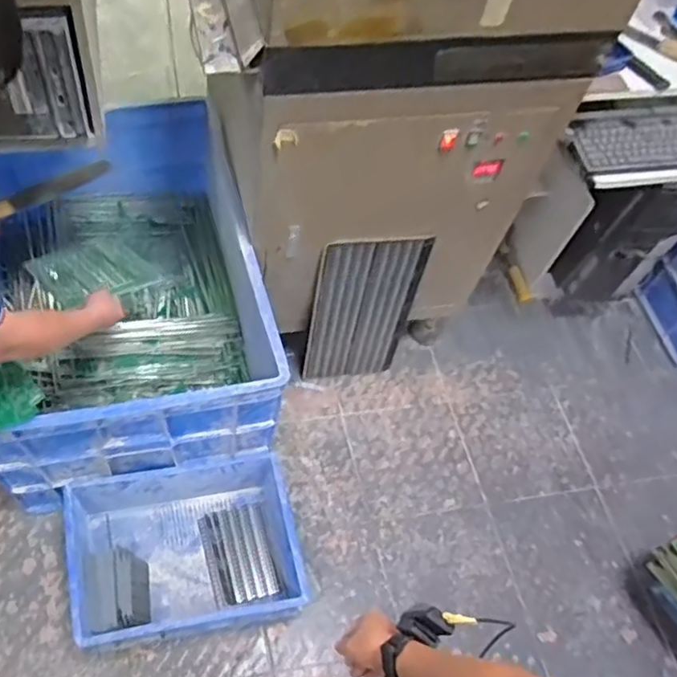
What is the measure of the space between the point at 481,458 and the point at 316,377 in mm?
493

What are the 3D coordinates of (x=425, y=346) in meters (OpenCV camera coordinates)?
(0.237, 0.035, 1.807)

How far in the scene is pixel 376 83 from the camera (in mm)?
1113

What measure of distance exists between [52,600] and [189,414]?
0.59m

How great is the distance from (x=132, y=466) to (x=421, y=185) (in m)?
0.85

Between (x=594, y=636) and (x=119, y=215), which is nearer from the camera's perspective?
(x=594, y=636)

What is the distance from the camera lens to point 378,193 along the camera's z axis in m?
1.33

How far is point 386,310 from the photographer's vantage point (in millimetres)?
1569

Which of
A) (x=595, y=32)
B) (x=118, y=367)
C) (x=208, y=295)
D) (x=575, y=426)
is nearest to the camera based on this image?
(x=595, y=32)

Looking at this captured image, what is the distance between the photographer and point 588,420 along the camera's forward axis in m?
1.80

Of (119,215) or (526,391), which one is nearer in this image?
(119,215)

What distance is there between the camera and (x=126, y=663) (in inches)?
46.70

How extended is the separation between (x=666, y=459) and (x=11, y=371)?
1.68 metres

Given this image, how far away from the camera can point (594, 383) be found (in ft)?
6.28

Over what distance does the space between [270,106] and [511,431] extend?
1.07m

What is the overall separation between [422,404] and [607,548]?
590 mm

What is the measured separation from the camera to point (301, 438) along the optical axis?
1.59 metres

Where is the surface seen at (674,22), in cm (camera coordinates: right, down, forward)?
(71.1, -66.6, 159.3)

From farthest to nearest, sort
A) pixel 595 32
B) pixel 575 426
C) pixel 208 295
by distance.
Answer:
pixel 575 426
pixel 208 295
pixel 595 32

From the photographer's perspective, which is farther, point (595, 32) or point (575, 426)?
point (575, 426)

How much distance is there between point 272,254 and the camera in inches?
53.23

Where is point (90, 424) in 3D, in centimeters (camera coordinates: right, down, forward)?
(-45.9, 15.6, 105.0)

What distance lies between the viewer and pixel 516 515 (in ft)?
5.22
